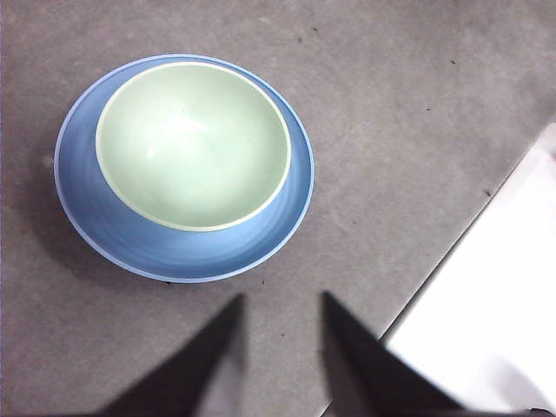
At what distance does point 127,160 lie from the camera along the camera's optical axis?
29.9cm

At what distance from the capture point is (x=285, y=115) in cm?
35.0

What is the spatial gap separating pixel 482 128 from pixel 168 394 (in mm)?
446

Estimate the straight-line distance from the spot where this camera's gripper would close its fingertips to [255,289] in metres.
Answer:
0.20

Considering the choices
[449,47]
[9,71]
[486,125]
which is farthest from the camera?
[449,47]

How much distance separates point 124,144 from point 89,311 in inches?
4.90

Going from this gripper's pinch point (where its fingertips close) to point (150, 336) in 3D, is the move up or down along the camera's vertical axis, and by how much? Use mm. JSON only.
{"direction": "down", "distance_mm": 64}

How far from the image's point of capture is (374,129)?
0.40 m

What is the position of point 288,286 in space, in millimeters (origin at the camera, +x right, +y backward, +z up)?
(4, -325, -64)

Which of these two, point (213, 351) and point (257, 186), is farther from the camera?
point (257, 186)

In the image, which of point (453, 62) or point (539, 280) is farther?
point (453, 62)

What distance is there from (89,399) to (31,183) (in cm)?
16.6

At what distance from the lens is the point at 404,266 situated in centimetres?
35.3

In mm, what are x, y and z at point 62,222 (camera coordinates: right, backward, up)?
(-169, -303, -11)

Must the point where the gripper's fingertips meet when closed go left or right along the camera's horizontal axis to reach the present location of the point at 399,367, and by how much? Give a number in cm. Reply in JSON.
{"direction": "right", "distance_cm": 2.2}

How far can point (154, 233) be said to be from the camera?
29.6 centimetres

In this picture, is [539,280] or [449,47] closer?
[539,280]

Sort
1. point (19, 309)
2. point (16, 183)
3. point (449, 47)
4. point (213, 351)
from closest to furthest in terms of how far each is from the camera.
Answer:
point (213, 351)
point (19, 309)
point (16, 183)
point (449, 47)

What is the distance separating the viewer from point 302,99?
38.7 cm

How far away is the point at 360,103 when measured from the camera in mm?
401

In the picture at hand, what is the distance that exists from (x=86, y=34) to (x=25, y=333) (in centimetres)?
26.1

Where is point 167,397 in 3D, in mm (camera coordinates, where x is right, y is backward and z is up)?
(-21, -71, -34)

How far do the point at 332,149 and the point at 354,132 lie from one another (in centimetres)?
3.3

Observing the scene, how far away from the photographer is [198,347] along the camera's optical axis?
0.09m

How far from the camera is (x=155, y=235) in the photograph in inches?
11.63

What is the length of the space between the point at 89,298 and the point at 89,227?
0.175 ft

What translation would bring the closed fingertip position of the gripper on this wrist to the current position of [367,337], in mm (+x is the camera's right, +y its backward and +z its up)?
(18, 31, 0)
